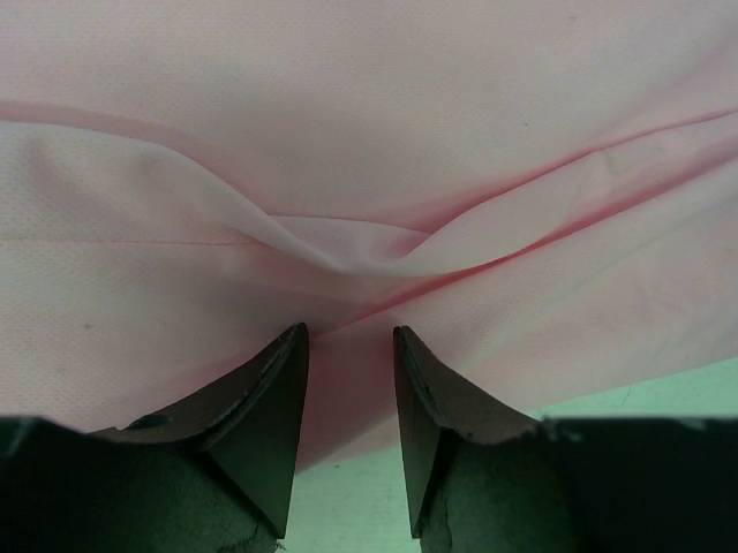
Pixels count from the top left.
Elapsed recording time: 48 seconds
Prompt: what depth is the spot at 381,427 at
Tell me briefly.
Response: 7.0 inches from the camera.

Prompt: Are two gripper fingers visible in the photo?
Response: Yes, two are visible.

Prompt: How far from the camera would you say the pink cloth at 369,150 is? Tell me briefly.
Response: It's 5.9 inches away.

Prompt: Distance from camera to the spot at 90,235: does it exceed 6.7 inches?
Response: No

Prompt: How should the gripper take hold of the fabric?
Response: It should gently pinch a raised fold of the fabric and lift it slowly to avoid snagging.

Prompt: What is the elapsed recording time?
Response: The elapsed recording time is 48 seconds.

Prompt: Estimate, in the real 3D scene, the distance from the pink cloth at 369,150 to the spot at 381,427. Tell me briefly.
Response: Around 4.1 inches.

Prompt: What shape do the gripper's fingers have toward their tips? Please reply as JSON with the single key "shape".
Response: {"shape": "tapered"}

